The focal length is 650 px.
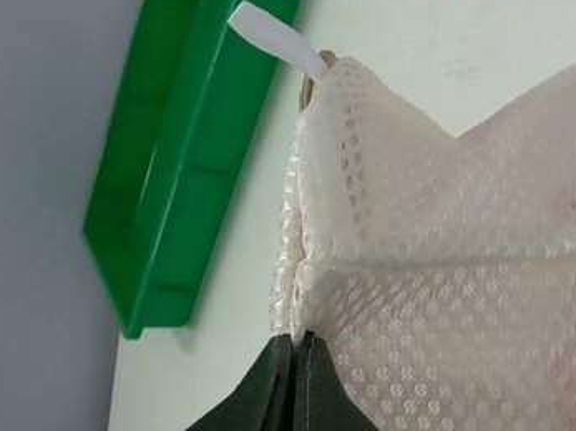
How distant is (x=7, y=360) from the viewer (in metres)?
0.812

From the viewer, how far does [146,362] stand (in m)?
0.751

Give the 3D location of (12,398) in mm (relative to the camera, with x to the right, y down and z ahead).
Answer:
(-343, 229, 814)

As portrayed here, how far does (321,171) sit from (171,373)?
1.883 ft

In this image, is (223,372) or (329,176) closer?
(329,176)

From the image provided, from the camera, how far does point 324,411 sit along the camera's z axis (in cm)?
9.4

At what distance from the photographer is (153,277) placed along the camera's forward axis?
613 millimetres

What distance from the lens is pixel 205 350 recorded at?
62.7 centimetres

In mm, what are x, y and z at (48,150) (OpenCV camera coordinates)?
(-298, -81, 842)

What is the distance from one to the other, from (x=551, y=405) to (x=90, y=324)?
78.3 centimetres

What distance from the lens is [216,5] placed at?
0.717 meters

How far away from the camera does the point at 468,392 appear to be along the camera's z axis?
157 mm

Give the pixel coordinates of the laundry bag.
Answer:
[558,173]

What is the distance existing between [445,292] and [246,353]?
0.416 m

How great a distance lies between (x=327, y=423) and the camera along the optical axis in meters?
0.090

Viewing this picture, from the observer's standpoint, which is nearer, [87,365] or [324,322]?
[324,322]

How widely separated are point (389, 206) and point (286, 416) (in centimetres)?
7.4

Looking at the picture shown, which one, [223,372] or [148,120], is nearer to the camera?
[223,372]
